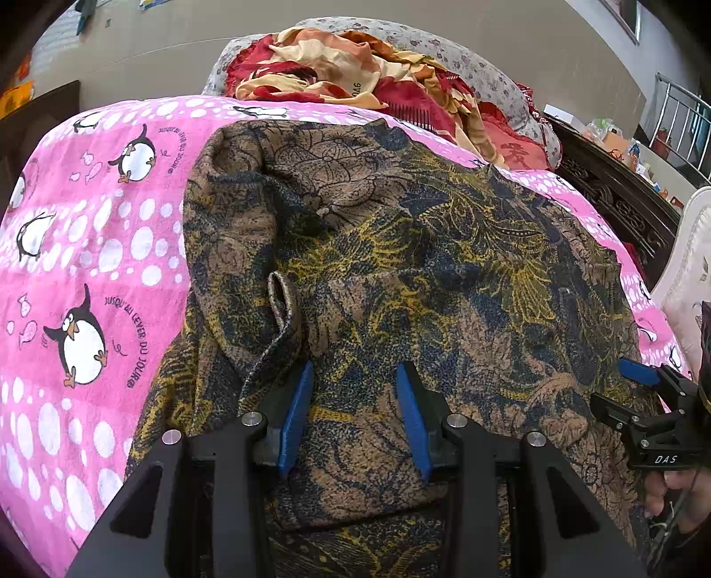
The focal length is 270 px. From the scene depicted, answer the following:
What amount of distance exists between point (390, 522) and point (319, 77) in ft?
2.026

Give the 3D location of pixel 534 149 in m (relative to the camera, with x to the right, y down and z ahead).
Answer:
(0.611, -0.511, 0.686)

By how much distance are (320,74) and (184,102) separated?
0.373 meters

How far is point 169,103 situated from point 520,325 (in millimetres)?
322

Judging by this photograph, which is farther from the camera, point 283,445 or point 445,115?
point 445,115

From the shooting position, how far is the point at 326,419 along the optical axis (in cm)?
9.8

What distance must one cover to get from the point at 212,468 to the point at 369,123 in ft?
0.812

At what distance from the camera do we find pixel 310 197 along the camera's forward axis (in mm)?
156

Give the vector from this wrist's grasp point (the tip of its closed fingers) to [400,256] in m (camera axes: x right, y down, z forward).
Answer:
(0.023, -0.056, 0.005)

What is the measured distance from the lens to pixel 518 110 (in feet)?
2.312

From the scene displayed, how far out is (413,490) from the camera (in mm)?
79

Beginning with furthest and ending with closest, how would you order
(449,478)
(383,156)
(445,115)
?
(445,115) > (383,156) > (449,478)

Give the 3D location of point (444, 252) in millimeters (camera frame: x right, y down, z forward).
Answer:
(54, -28, 159)

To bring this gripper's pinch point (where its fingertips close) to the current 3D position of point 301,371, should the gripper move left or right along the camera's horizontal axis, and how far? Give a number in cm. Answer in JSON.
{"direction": "left", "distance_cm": 2.2}

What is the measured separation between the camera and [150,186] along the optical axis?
0.434ft

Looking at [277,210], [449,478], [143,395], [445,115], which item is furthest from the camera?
[445,115]

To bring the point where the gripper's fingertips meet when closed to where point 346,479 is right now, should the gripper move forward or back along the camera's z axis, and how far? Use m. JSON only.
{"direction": "back", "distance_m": 0.049}

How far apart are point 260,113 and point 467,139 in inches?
24.51

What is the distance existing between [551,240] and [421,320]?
18.0 centimetres

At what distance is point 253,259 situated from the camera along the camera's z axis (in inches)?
4.45

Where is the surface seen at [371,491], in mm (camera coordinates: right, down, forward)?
(5, 68, 78)

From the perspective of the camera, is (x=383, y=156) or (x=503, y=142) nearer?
(x=383, y=156)

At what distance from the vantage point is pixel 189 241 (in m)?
0.106

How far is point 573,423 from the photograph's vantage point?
0.102 meters

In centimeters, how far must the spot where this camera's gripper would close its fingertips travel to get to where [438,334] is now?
4.5

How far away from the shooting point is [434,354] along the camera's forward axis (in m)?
0.125
